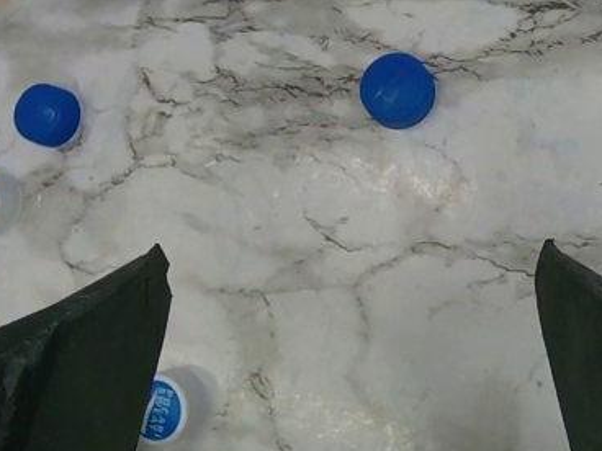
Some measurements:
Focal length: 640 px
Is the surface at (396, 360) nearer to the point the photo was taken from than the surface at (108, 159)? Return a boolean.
True

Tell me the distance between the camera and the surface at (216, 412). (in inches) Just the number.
11.3

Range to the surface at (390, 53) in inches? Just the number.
10.2

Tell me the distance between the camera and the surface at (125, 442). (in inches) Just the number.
5.1

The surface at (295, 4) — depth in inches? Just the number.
11.4

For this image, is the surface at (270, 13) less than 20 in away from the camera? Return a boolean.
True

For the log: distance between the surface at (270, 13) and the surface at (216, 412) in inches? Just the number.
7.1

